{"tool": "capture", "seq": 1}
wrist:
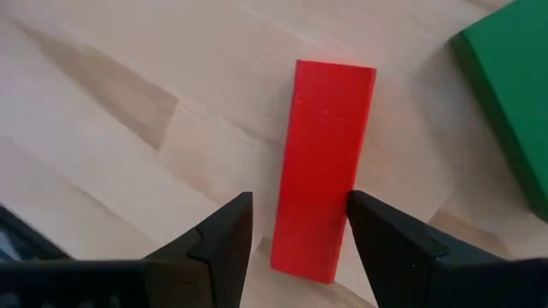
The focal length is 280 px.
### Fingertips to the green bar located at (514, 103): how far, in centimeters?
7.7 centimetres.

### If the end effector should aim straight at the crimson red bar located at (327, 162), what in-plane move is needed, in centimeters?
Right 0.8 centimetres / up 1.5 centimetres.

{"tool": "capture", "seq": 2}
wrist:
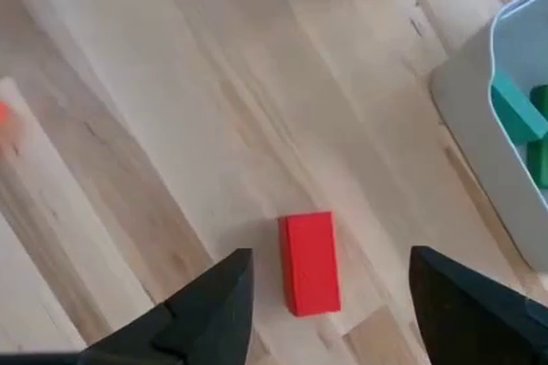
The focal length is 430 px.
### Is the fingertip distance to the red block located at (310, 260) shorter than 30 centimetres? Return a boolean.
True

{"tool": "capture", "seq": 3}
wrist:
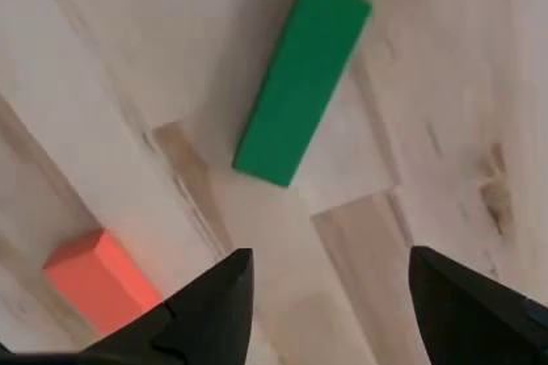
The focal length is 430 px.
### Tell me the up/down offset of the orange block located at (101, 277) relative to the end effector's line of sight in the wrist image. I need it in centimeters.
Down 4.8 centimetres.

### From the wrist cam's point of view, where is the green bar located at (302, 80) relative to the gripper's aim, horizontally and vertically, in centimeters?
Left 0.9 centimetres / up 3.9 centimetres.

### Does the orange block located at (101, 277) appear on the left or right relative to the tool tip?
Left.

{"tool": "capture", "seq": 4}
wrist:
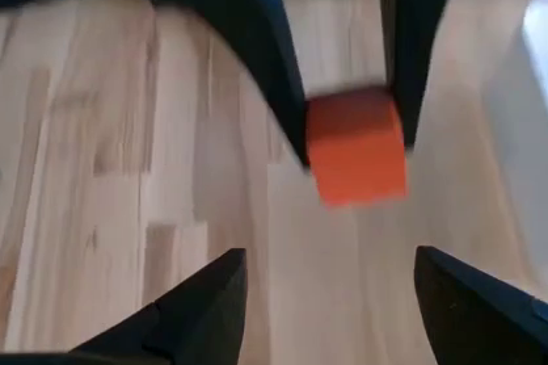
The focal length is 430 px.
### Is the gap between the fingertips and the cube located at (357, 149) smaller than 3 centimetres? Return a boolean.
False

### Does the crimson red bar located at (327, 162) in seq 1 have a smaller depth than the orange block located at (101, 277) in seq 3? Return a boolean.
True

